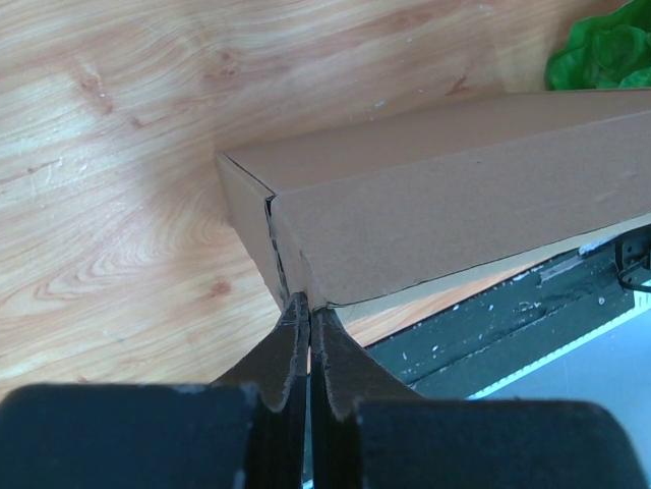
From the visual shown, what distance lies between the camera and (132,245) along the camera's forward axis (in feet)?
1.070

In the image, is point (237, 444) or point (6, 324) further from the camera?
point (6, 324)

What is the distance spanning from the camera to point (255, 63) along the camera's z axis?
0.317m

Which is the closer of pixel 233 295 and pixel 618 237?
pixel 233 295

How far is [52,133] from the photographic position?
0.941 feet

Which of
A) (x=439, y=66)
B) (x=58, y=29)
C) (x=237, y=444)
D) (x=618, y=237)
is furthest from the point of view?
(x=618, y=237)

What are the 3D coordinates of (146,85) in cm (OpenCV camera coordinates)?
(-12.3, -10.9, 29.7)

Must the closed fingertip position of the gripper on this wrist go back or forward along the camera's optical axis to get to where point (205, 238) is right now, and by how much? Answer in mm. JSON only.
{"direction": "forward", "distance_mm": 194}

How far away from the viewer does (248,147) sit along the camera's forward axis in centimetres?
33.2

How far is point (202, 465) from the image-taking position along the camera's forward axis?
30 mm

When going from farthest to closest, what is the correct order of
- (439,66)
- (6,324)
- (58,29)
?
(439,66), (6,324), (58,29)

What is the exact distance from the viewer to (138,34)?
287 mm

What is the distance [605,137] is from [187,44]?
0.257m

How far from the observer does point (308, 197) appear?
15.8 centimetres

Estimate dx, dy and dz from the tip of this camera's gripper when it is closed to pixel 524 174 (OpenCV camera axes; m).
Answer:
(0.083, -0.046, 0.024)

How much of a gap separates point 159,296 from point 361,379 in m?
0.300

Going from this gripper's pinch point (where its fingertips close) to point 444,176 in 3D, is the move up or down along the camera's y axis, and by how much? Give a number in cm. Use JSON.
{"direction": "up", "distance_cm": 4.4}

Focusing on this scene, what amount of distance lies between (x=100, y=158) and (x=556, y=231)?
0.284 meters

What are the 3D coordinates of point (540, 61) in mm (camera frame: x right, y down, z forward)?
(191, -163, 395)

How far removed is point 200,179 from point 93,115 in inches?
3.26

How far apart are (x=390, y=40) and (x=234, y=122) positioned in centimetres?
13.8

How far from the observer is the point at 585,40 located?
37.4 cm

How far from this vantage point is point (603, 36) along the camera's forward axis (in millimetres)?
360

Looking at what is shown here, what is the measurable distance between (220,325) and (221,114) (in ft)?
0.562

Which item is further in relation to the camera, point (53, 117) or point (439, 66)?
point (439, 66)

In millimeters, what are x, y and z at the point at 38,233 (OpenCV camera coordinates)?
(-203, -8, 302)

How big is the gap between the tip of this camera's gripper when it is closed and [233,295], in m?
0.230
